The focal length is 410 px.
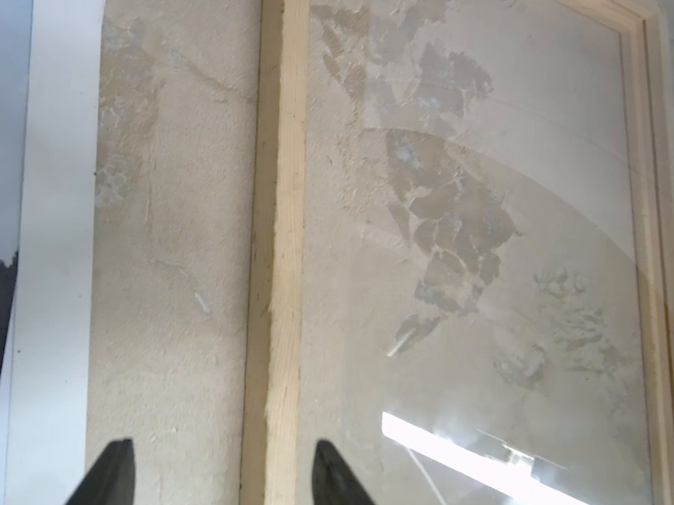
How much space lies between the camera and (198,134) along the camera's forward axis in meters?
0.166

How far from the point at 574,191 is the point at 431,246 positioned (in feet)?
0.470

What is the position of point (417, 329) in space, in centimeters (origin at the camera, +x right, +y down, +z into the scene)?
(3.8, 3.7, 23.6)

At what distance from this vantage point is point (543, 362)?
29.8cm

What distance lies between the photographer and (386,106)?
23.4cm

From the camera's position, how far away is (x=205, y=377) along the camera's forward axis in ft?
0.531

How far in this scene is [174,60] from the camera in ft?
0.528

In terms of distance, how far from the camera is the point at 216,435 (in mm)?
164

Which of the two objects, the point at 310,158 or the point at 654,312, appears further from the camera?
the point at 654,312

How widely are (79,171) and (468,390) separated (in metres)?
0.226

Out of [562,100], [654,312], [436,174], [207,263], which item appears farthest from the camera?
[654,312]

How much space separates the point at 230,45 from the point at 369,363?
0.518 feet

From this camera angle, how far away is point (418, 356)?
23.5cm

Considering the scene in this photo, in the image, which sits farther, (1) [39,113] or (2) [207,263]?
(2) [207,263]

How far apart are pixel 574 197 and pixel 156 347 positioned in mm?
300

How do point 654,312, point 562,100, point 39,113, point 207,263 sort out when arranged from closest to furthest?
point 39,113, point 207,263, point 562,100, point 654,312

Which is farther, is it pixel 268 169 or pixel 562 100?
pixel 562 100

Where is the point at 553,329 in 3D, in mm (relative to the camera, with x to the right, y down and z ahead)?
(128, 44, 306)

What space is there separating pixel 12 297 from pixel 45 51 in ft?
0.285

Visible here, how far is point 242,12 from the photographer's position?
0.601ft

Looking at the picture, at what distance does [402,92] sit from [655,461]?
12.04 inches

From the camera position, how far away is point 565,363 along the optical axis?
311 millimetres

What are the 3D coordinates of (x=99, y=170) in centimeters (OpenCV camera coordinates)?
(-9.2, -3.0, 13.9)
